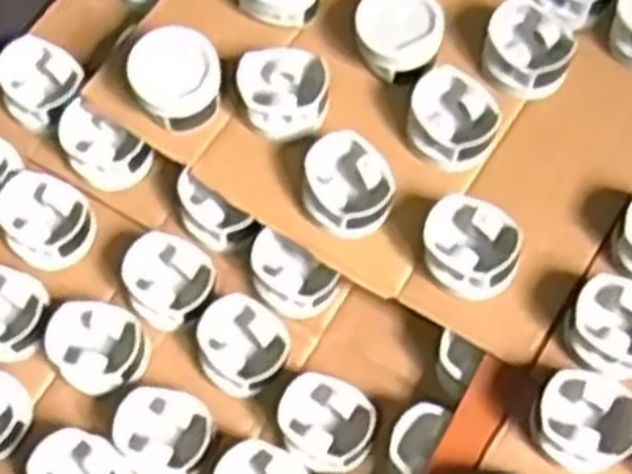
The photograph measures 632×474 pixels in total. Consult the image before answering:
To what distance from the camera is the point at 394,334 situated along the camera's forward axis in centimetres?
88.3

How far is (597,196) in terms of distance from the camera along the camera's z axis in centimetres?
85.8

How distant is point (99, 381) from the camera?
33.84 inches

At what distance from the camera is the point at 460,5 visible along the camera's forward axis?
37.36 inches

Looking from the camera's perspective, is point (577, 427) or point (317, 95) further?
point (317, 95)

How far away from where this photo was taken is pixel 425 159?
88.3 centimetres

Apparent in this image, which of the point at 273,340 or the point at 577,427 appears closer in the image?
the point at 577,427

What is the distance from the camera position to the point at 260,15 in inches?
36.93

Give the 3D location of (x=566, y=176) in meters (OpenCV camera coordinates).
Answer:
(0.214, -0.052, 0.884)

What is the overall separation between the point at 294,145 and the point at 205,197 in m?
0.090

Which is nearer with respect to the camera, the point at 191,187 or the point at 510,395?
the point at 510,395

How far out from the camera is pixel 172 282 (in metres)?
0.888

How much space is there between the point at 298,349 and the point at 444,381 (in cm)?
12.9

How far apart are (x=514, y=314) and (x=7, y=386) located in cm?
41.7

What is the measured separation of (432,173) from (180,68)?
229 millimetres

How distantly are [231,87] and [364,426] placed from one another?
31.0 cm

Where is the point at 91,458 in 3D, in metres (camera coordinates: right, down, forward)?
(-0.179, 0.177, 0.829)

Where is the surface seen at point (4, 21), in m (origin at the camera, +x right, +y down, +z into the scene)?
(-0.291, -0.201, 0.980)

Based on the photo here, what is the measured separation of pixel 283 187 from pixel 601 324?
286mm

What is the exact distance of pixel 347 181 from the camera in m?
0.856

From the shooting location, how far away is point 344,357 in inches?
35.14
